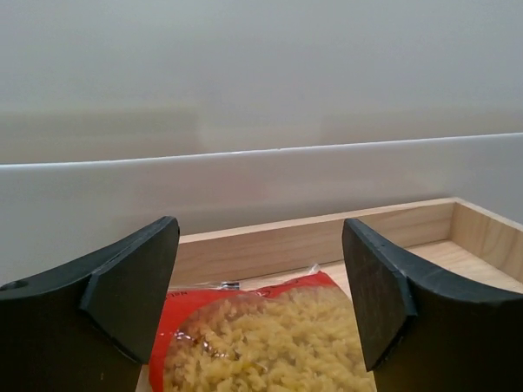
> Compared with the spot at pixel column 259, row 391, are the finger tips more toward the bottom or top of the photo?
top
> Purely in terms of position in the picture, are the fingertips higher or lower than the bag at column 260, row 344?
higher
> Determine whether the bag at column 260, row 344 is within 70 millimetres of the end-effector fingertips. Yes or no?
no
